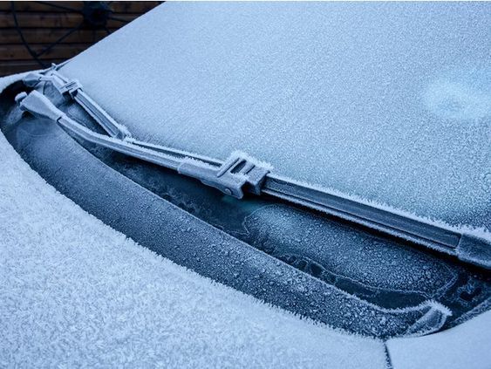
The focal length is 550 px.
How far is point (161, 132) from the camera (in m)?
0.627
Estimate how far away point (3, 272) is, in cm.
50.9
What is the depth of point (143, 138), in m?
0.633
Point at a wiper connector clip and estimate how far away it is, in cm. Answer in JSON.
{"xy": [228, 174], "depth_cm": 52.7}
